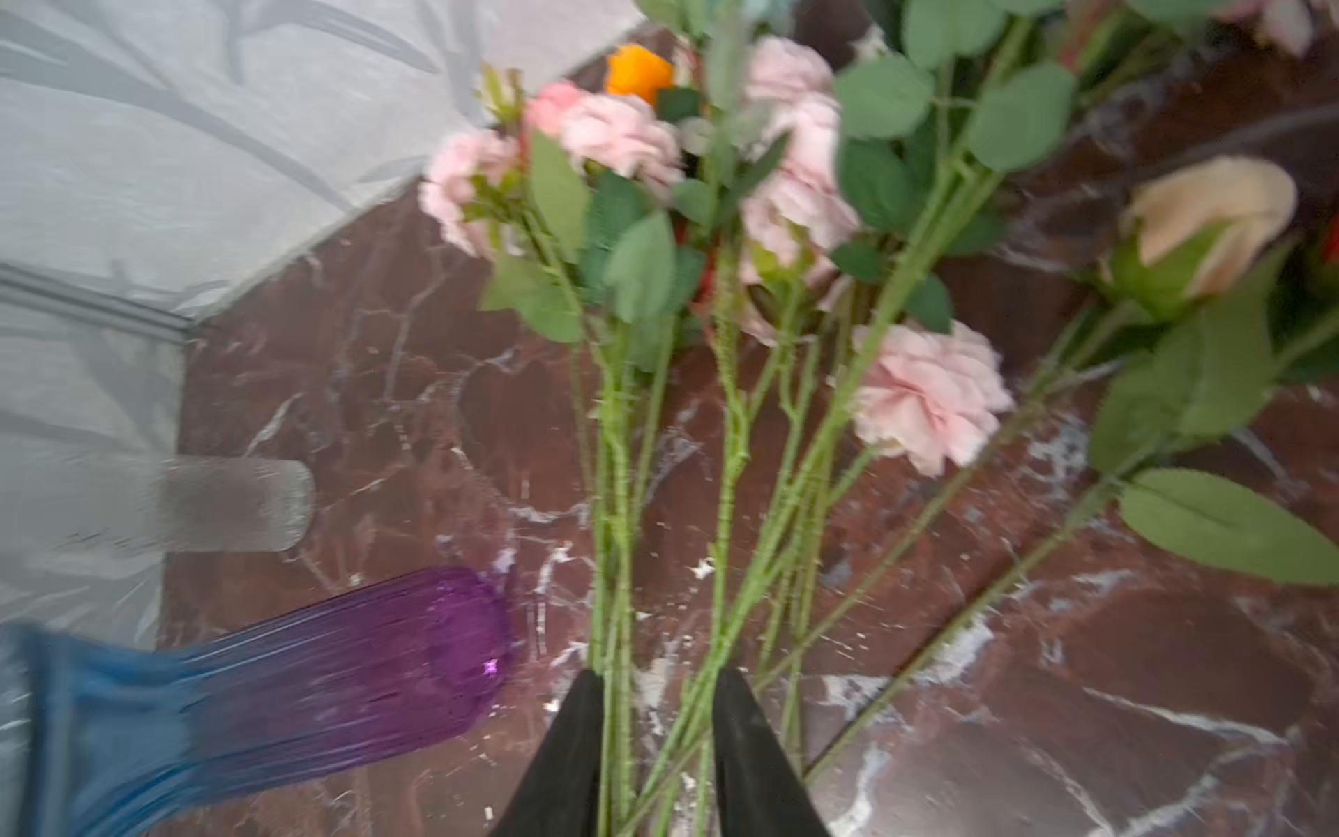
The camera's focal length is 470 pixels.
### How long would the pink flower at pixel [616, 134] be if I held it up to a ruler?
roughly 6.6 cm

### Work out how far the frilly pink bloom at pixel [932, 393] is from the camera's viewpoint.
roughly 20.8 cm

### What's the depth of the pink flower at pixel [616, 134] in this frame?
roughly 25.1 cm

